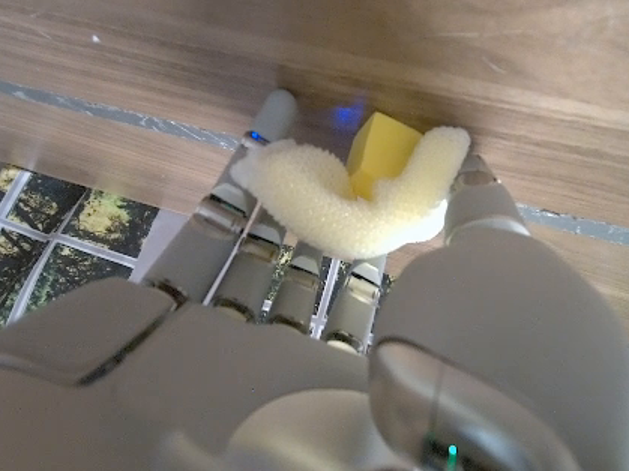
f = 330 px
- farther one between the point at (379, 18) and the point at (98, 87): the point at (98, 87)
- range to the point at (467, 81): 10.8 cm
- additional distance the point at (93, 243) beyond the point at (331, 54): 37.8 cm
- more distant: the point at (532, 183) or the point at (8, 24): the point at (8, 24)
